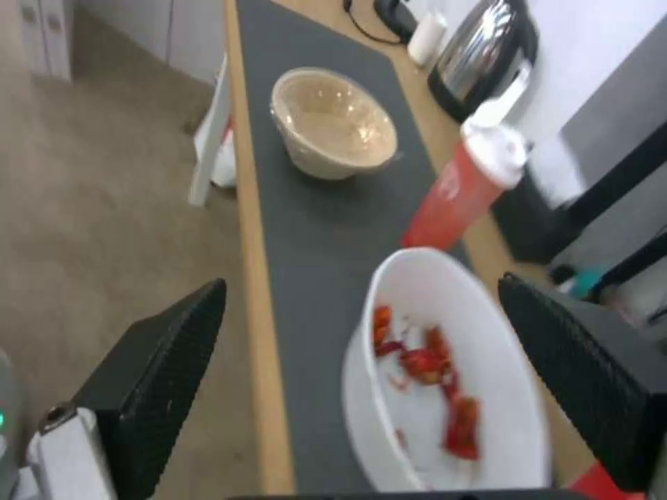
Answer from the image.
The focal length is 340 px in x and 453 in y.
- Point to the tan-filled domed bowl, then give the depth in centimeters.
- (334, 126), 56.2cm
